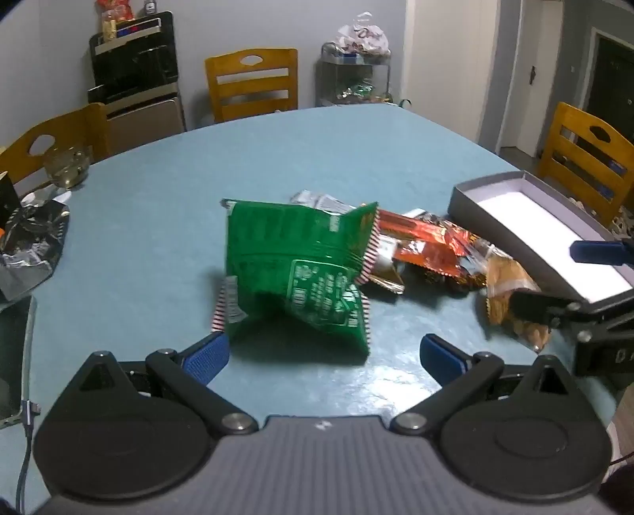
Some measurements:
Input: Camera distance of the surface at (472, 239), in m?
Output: It's 0.279 m away.
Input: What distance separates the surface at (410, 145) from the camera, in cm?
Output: The depth is 55.6 cm.
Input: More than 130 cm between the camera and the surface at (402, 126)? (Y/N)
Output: N
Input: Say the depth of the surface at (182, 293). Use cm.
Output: It's about 24.2 cm away.
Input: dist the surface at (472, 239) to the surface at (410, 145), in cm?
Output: 35.5 cm
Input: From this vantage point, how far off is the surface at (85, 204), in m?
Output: Looks like 0.377 m.
